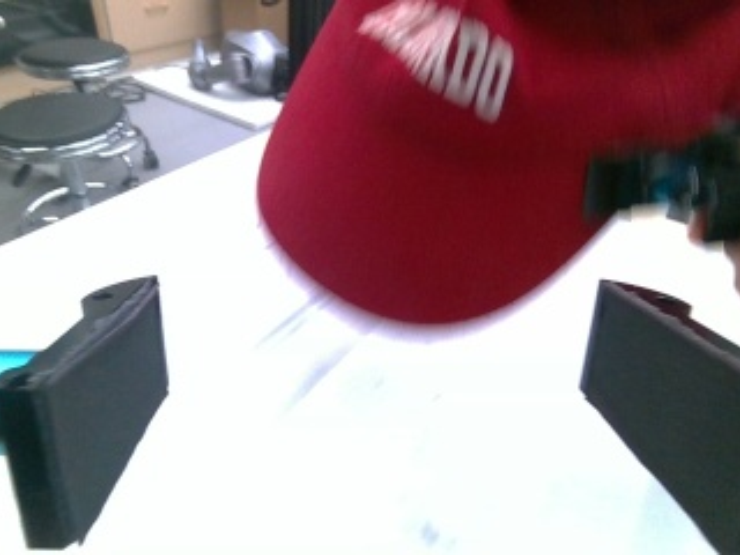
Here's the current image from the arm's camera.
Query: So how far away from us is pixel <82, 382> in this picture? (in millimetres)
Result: 65 mm
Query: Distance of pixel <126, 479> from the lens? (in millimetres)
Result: 246 mm
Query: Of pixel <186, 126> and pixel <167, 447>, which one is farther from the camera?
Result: pixel <186, 126>
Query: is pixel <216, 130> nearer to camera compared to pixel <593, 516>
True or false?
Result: false
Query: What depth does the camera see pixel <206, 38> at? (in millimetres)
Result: 2806 mm
